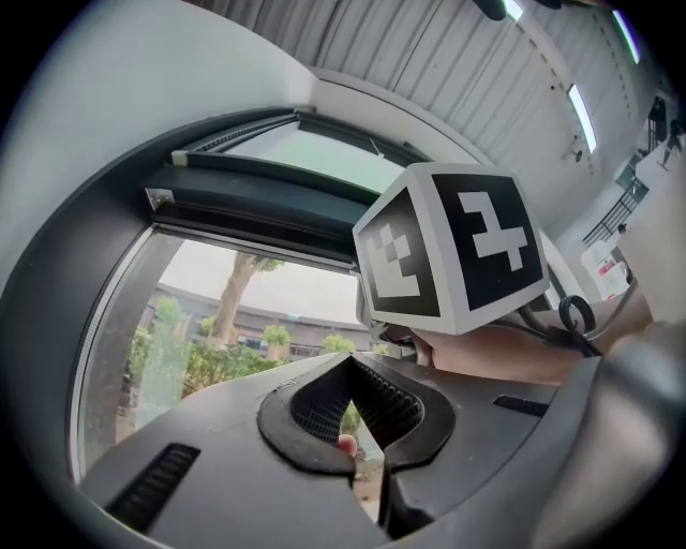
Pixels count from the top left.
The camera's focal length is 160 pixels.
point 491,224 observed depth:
60 mm
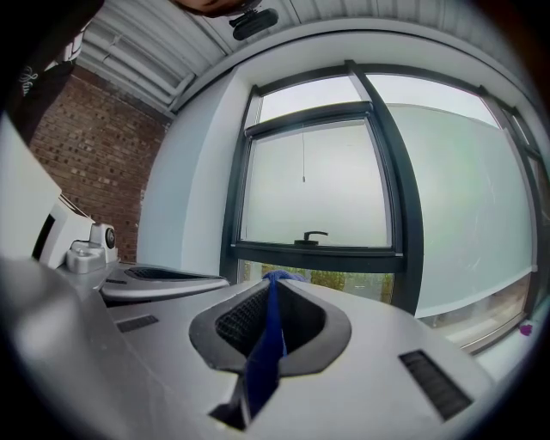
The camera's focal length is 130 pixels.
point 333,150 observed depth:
647 mm
